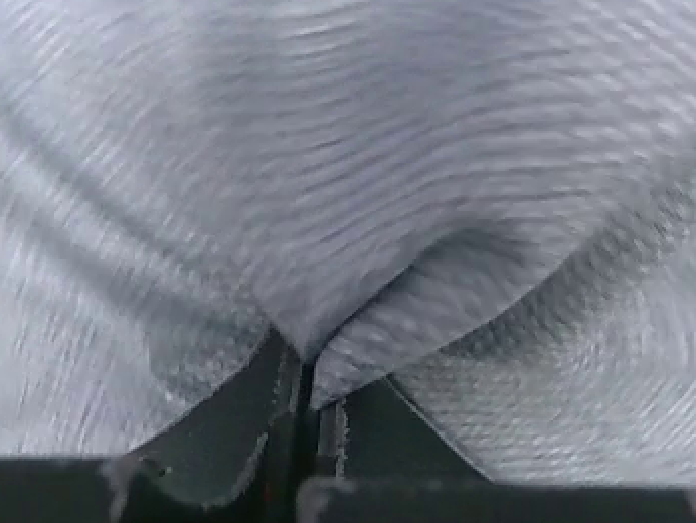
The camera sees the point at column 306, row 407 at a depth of 10 cm.
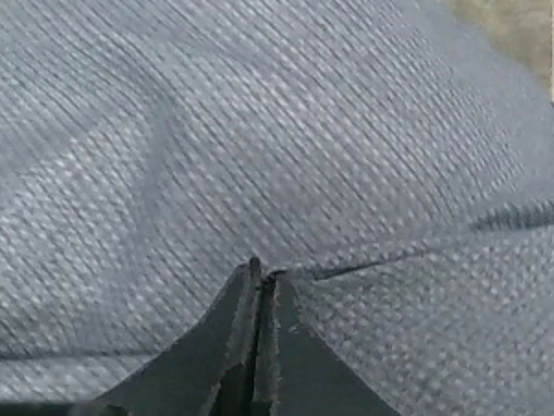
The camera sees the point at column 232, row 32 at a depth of 19 cm.
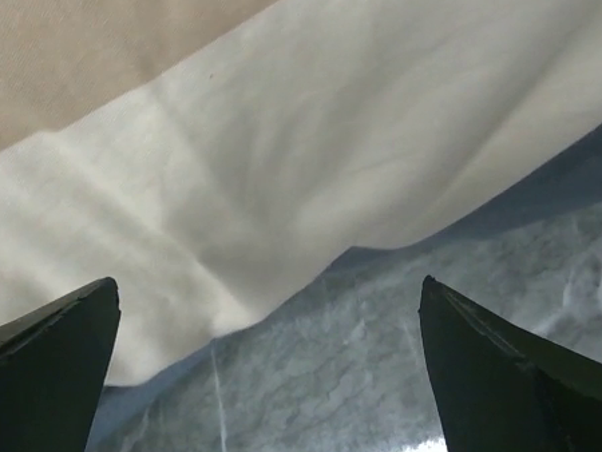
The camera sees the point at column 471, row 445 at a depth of 11 cm.
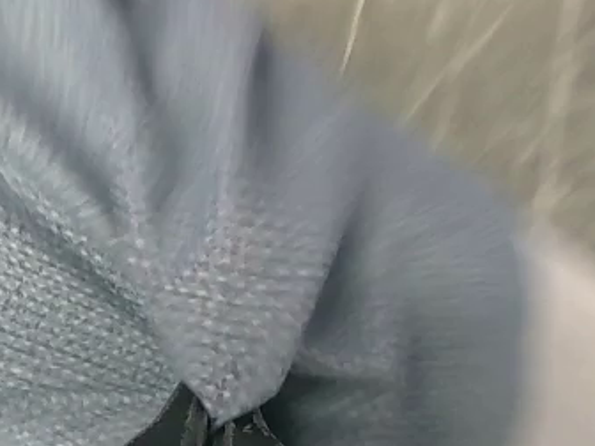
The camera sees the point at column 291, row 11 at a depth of 49 cm.
